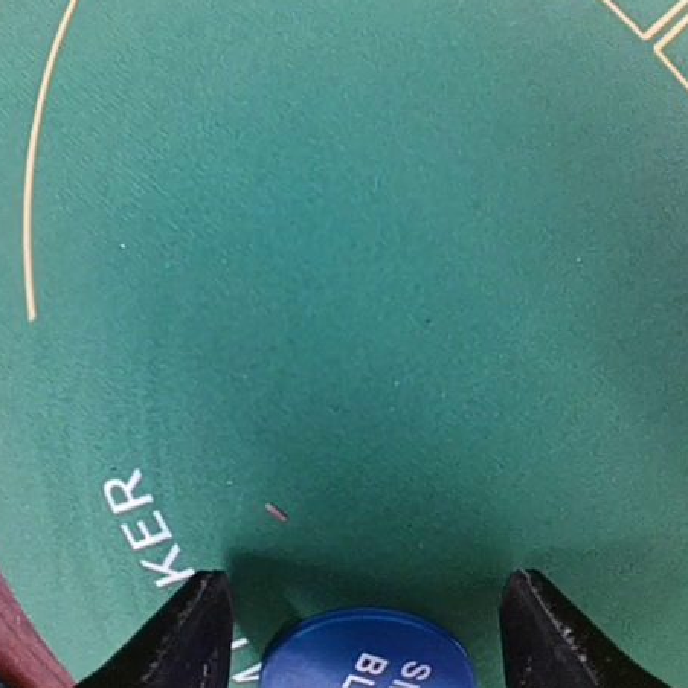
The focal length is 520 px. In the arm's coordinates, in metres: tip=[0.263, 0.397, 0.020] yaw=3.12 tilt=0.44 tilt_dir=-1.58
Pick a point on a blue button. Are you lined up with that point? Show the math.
Blue button: at (348, 650)
Spot straight below the gripper: (366, 593)
Offset right in the image ≈ -0.004 m
Offset up in the image ≈ -0.012 m
Image right, in the arm's axes = (cos(yaw), sin(yaw)) = (cos(3.12), sin(3.12)) = (-1.000, 0.022)
Image up, in the arm's axes = (-sin(yaw), cos(yaw)) = (-0.022, -1.000)
Move = offset right * image right + offset up * image up = -0.004 * (-1.000, 0.022) + (-0.012) * (-0.022, -1.000) = (0.004, 0.012) m
New position = tip + move = (0.263, 0.397) + (0.004, 0.012) = (0.267, 0.409) m
Distance to move = sqrt(0.004^2 + 0.012^2) = 0.013 m
Lined up (within 0.02 m)? 0.013 < 0.02, so yes
